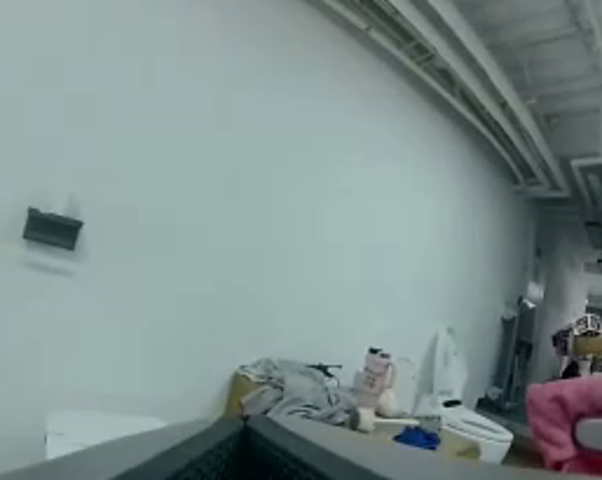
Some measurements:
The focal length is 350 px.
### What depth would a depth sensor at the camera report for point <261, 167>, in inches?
55.2

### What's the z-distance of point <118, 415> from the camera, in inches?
38.8

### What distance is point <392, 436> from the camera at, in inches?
41.4

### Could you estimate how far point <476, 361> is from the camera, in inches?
118.0

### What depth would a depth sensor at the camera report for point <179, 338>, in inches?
47.1

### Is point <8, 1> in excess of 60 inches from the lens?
nope

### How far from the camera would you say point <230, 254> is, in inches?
52.2

